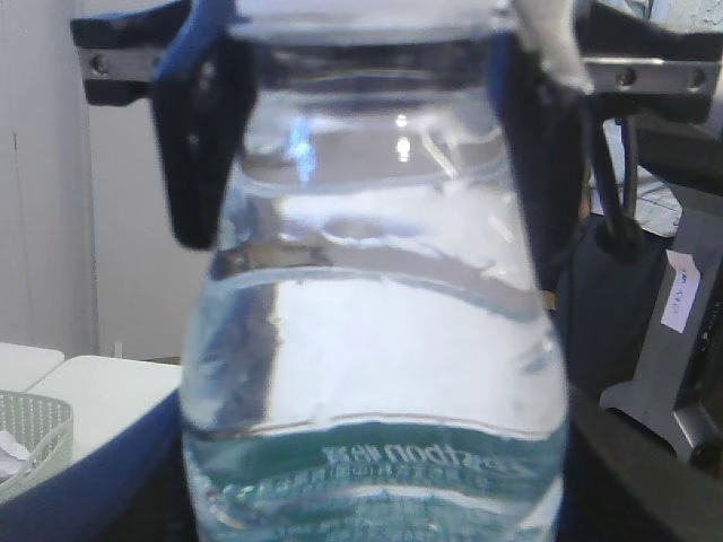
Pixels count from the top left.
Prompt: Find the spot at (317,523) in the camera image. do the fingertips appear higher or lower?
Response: Higher.

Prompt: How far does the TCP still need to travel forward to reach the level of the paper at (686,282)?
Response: Roughly 28.1 centimeters.

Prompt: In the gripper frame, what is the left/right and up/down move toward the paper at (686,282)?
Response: 23.7 centimeters to the right; 9.8 centimeters down.

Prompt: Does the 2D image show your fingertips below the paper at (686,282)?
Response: Yes.

